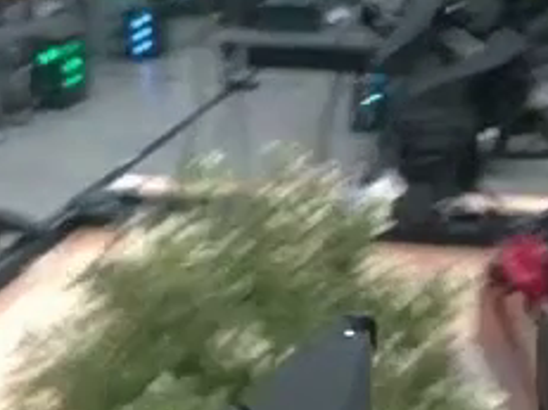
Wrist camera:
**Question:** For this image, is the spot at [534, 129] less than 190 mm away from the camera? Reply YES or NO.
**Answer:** NO

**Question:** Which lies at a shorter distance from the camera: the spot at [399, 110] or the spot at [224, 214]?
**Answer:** the spot at [224, 214]

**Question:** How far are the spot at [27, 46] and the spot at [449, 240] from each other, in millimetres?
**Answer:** 4802 mm

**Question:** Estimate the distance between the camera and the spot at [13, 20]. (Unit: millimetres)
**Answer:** 5094 mm

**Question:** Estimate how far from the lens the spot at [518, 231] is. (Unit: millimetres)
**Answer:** 767 mm

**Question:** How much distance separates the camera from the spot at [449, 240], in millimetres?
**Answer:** 778 mm

